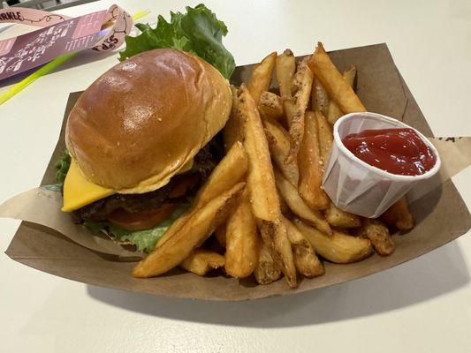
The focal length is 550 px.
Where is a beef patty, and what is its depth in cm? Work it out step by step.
Location: (156, 195)
Endpoints: (77, 221), (220, 158)
Span in pixels = sqrt((220 - 77)^2 + (221 - 158)^2) = 156 px
True span: about 9.4 cm
Distance = focal length * true span / span in pixels = 550 * 9.4 / 156 = 33.1 cm
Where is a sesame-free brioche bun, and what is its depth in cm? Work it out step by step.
Location: (147, 119)
Endpoints: (78, 163), (219, 73)
Span in pixels = sqrt((219 - 78)^2 + (163 - 73)^2) = 167 px
True span: about 9.6 cm
Distance = focal length * true span / span in pixels = 550 * 9.6 / 167 = 31.6 cm
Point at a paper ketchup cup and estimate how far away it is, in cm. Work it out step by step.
Location: (363, 176)
Endpoints: (363, 113), (369, 217)
Span in pixels = sqrt((369 - 363)^2 + (217 - 113)^2) = 104 px
True span: about 5.4 cm
Distance = focal length * true span / span in pixels = 550 * 5.4 / 104 = 28.6 cm
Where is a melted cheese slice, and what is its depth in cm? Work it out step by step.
Location: (87, 188)
Endpoints: (64, 193), (192, 165)
Span in pixels = sqrt((192 - 64)^2 + (193 - 165)^2) = 131 px
True span: about 7.7 cm
Distance = focal length * true span / span in pixels = 550 * 7.7 / 131 = 32.3 cm
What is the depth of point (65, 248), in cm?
32.5
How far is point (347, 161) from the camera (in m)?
0.28
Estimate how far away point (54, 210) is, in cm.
33.5
